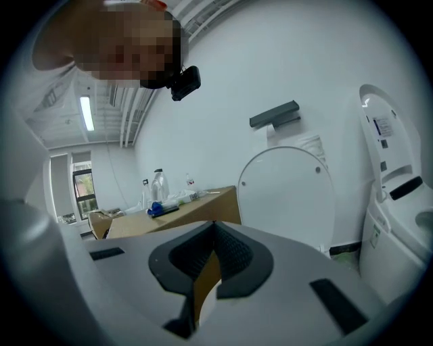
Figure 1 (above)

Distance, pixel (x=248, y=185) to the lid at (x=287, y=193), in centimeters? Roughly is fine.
15 centimeters

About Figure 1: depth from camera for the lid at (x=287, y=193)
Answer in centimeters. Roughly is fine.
31 centimeters

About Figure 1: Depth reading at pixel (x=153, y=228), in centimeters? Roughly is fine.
32 centimeters

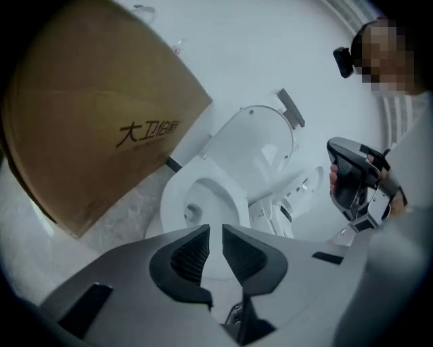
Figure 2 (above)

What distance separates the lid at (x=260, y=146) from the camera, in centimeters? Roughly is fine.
44 centimeters

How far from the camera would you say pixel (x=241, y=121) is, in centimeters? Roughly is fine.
41 centimeters

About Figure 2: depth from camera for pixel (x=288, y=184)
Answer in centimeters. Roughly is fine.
82 centimeters

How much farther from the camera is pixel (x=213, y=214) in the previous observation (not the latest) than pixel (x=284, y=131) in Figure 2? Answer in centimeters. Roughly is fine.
14 centimeters

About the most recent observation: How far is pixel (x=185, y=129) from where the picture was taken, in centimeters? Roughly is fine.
65 centimeters

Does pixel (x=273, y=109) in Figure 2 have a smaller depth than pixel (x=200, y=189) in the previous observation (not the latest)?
yep

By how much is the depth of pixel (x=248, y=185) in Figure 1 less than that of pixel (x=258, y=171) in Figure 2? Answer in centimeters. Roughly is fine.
8 centimeters

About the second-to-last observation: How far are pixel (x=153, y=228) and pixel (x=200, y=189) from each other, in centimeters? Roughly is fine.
72 centimeters

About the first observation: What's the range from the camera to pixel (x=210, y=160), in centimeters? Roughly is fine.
89 centimeters

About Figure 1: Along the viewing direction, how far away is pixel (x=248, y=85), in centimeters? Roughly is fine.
57 centimeters

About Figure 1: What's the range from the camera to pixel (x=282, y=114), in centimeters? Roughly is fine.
43 centimeters

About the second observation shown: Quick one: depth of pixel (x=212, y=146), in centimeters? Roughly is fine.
45 centimeters

